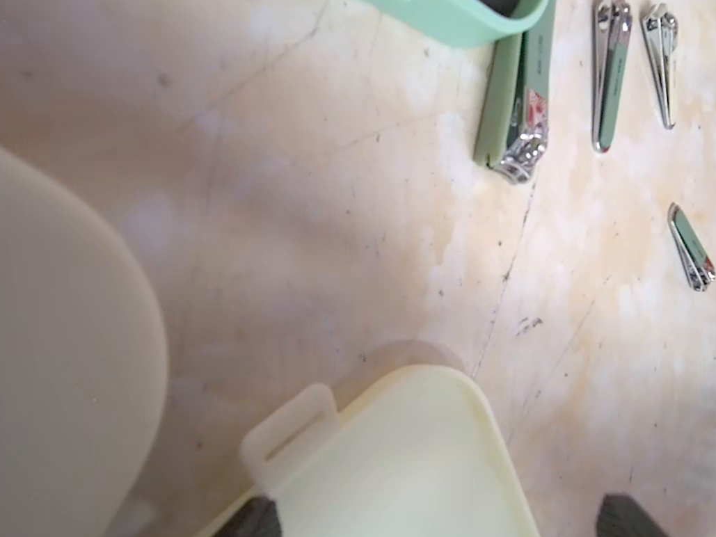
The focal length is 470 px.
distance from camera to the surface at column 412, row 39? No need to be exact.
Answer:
12 centimetres
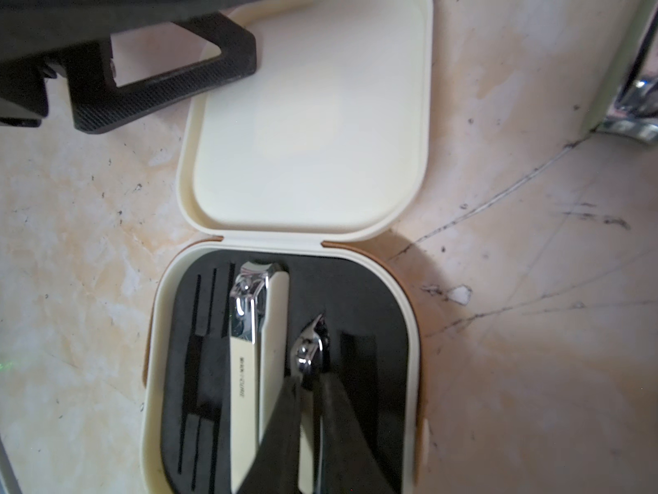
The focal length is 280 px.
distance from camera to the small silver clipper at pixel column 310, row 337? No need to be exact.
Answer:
10 centimetres
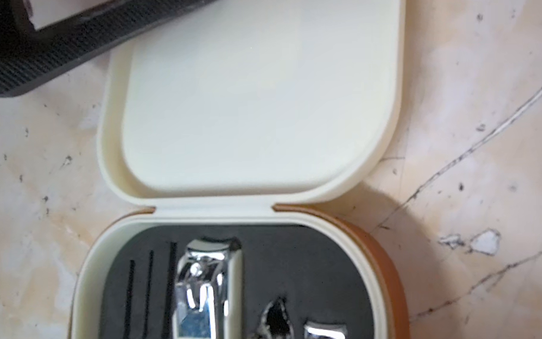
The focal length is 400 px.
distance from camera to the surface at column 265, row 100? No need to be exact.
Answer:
14 centimetres
